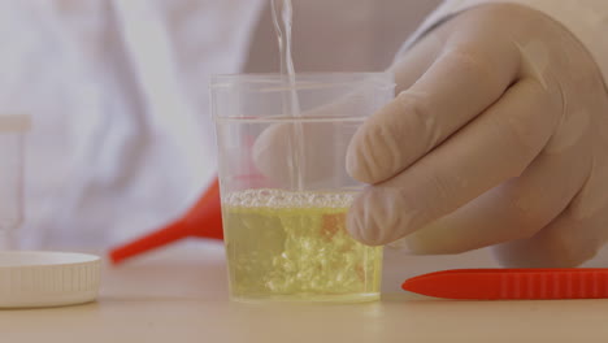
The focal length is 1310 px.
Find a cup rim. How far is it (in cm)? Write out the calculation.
Position in the image: (303, 78)
Endpoints: (209, 82), (394, 77)
Apparent size = √((394 - 209)² + (82 - 77)²) = 185 px
Real size ≈ 6.5 cm
Distance from the camera = focal length · real size / apparent size = 1310 · 6.5 / 185 = 46.0 cm
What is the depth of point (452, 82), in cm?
47.7
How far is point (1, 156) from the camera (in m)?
0.670
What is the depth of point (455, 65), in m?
0.483
